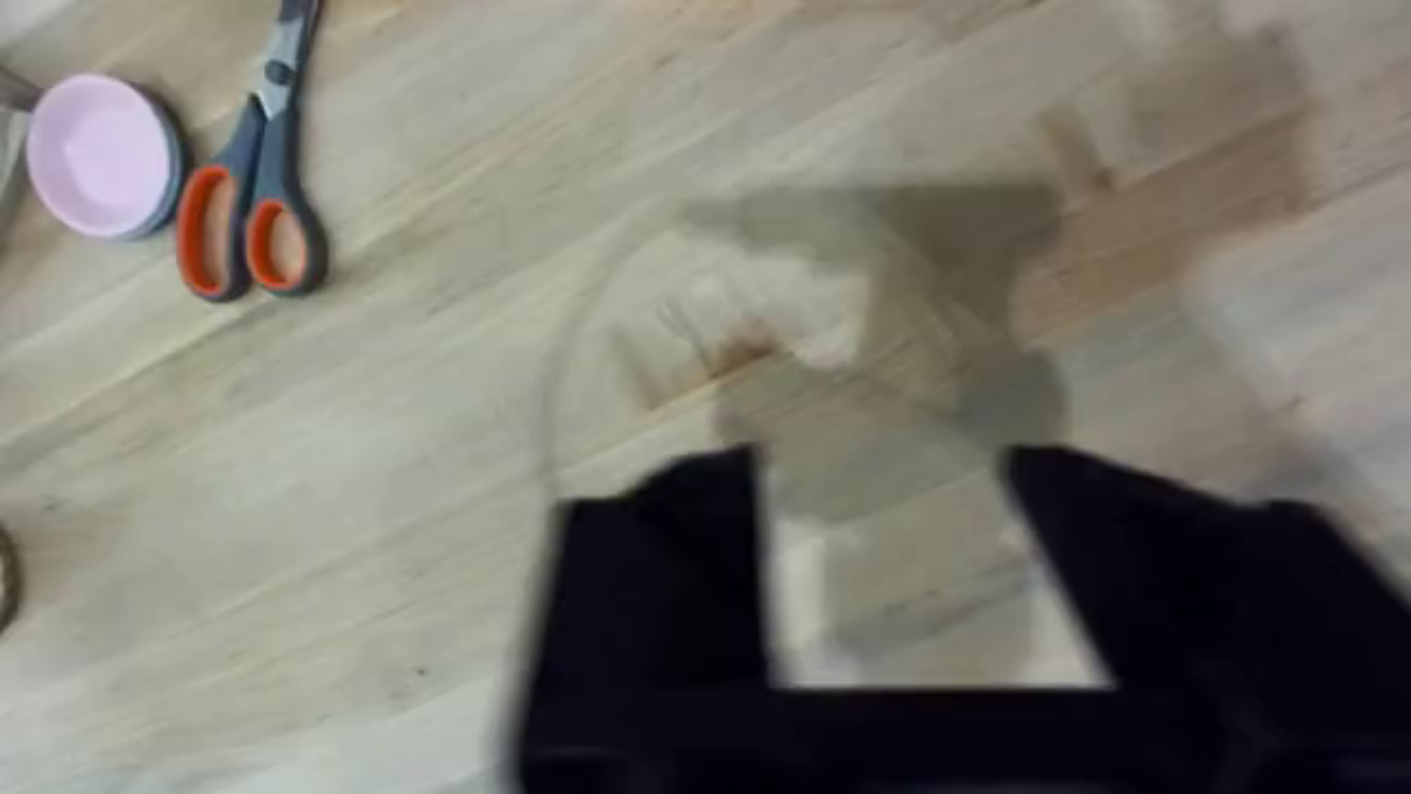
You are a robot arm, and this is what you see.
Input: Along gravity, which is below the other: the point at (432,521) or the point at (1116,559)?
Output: point at (432,521)
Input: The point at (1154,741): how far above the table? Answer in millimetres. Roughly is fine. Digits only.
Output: 306
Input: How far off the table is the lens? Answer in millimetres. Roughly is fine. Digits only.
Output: 390
